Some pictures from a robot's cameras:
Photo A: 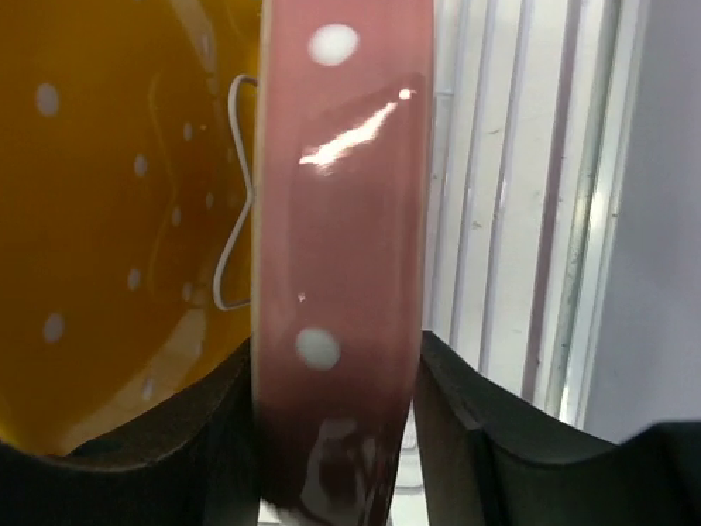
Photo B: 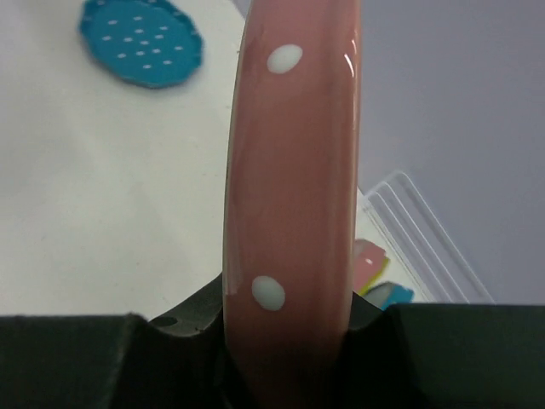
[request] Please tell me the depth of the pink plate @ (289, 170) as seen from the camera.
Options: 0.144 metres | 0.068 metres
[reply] 0.068 metres
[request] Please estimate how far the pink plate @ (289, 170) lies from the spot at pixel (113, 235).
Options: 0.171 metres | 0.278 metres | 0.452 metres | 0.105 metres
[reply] 0.452 metres
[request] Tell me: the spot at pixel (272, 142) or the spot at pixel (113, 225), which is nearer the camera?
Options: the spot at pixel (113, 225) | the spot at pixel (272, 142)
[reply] the spot at pixel (272, 142)
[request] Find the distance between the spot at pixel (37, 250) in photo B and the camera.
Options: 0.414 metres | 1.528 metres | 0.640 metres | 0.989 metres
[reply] 0.414 metres
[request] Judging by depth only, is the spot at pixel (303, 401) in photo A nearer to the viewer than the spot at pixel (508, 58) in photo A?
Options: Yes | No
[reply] Yes
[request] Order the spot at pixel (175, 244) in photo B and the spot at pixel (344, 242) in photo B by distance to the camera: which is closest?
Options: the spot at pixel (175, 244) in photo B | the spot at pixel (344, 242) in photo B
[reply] the spot at pixel (344, 242) in photo B
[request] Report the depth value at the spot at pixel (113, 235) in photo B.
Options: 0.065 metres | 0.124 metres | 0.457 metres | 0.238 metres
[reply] 0.457 metres
